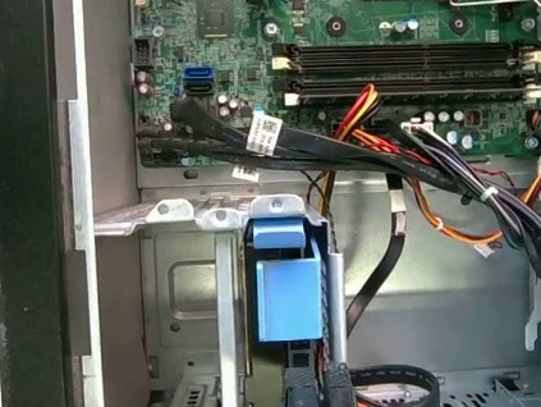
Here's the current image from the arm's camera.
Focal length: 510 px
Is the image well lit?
Yes, the scene is bright enough to see the parts clearly, though fine details are a little soft.

Who is nearer to the camera, the blue bracket at [289, 298] or pixel [399, 312]?
The blue bracket at [289, 298].

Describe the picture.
The picture shows the inside of an open desktop computer case, with a green motherboard, bundled cables, metal framing and a blue plastic part.

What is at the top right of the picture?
It is a green circuit board with long black memory slots.

